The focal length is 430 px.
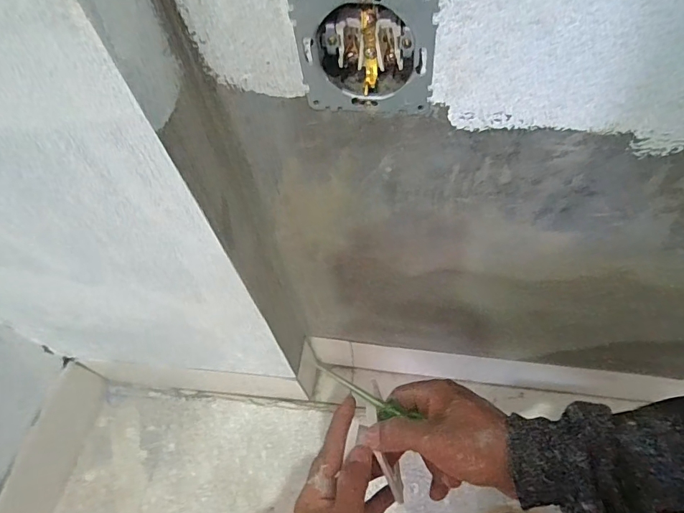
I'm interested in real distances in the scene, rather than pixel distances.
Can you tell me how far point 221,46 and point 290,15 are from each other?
0.04 meters

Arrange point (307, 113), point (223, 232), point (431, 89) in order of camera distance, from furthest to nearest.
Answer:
point (223, 232), point (307, 113), point (431, 89)

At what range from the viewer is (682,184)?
9.96 inches

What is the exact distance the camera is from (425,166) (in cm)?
27.7

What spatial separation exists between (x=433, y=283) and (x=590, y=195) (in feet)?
0.55

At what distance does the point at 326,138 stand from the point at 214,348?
0.964 ft

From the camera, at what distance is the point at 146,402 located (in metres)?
0.65

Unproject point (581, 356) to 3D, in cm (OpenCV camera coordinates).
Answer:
(29.2, 12.2, 49.9)

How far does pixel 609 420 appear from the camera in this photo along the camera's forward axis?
10.48 inches

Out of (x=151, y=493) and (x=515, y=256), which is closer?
(x=515, y=256)

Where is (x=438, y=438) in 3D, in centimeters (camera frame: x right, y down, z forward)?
(6.7, 12.6, 29.2)

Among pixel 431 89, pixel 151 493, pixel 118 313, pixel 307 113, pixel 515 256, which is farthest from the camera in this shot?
pixel 151 493

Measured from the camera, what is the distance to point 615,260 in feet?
1.07

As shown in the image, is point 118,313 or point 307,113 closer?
point 307,113

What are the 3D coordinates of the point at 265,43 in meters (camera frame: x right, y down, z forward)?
(-0.039, -0.111, 0.225)

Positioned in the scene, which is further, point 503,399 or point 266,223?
point 503,399

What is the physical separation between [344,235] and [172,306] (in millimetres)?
168

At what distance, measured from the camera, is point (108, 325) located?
0.45 m

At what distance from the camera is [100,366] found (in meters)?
0.63

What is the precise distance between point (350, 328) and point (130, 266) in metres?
0.27

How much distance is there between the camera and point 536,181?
274 millimetres

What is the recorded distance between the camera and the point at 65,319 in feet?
1.49

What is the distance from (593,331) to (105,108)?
47.8cm
